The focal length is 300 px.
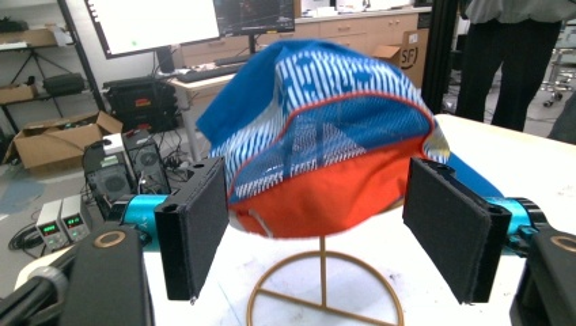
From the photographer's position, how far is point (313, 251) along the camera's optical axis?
0.381 metres

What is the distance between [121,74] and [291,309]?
10.170 ft

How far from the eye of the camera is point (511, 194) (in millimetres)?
461

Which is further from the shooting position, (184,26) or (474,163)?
(184,26)

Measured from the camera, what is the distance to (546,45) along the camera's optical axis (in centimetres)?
127.0

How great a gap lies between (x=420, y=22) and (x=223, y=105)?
378.8cm

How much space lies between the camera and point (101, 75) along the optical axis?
272.2 centimetres

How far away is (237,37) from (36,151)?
1.744 meters

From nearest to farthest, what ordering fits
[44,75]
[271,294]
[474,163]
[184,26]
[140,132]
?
[271,294] < [474,163] < [184,26] < [140,132] < [44,75]

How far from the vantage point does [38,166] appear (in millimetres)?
2209

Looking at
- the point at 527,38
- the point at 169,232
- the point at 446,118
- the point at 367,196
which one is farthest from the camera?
the point at 527,38

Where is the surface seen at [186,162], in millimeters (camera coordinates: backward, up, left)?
(-2086, 5, 718)

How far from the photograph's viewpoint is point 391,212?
44.5 cm

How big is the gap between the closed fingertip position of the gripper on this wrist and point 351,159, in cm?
5.4

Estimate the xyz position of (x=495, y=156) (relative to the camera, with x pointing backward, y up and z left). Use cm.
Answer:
(-57.2, 1.2, -40.4)

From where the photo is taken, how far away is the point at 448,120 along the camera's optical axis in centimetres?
79.1

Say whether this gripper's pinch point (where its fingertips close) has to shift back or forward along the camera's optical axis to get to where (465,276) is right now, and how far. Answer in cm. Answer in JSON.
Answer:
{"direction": "back", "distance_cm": 4.1}

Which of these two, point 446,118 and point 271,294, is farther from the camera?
point 446,118

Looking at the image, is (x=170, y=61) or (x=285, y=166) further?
(x=170, y=61)

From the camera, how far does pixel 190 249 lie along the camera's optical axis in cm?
7.3

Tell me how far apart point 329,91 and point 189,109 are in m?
1.766

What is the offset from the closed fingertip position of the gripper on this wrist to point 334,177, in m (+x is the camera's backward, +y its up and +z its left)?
(-0.040, 0.000, -0.015)

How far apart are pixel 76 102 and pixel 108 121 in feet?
1.941

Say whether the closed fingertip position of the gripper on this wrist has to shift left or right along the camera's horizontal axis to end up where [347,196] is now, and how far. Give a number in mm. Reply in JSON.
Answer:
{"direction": "right", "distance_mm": 20}

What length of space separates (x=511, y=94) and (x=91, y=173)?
2.001m

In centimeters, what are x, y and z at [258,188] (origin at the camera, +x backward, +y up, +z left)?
(-16.1, -1.4, 1.6)

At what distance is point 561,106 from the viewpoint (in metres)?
2.588
